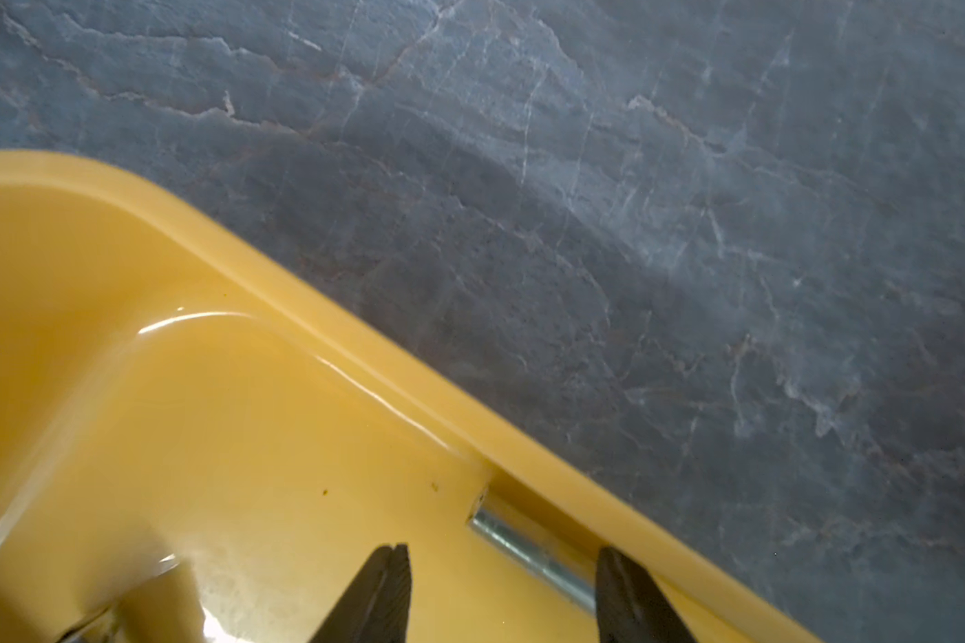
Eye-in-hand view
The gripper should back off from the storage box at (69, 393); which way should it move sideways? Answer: Right.
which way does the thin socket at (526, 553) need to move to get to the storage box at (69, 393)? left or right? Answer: Left.
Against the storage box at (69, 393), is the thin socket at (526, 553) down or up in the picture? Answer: Down.
